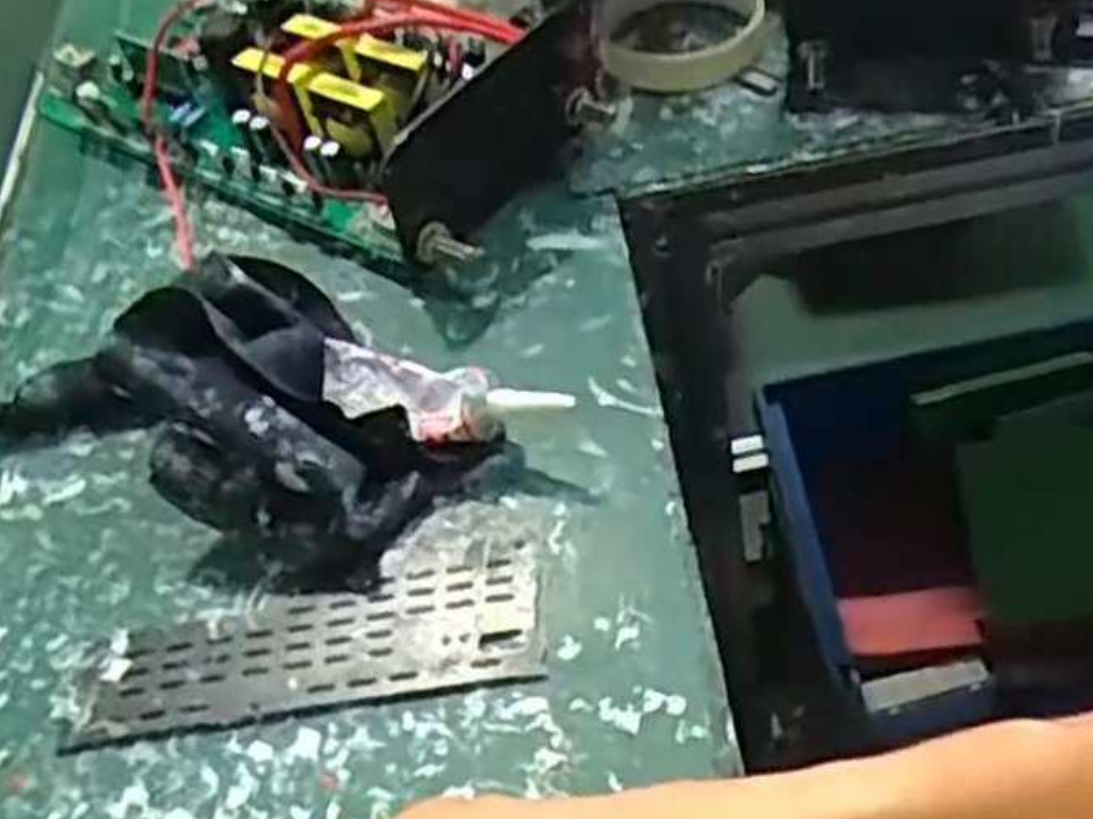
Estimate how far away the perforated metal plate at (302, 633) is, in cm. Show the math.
Edge pixels: (92, 682), (539, 612)
Actual span ≈ 15.2 cm
Span in the image = sqrt((539 - 92)^2 + (682 - 612)^2) = 452 px
Focal length ≈ 1210 px
Depth = focal length * actual span / span in the image = 1210 * 15.2 / 452 = 40.7 cm
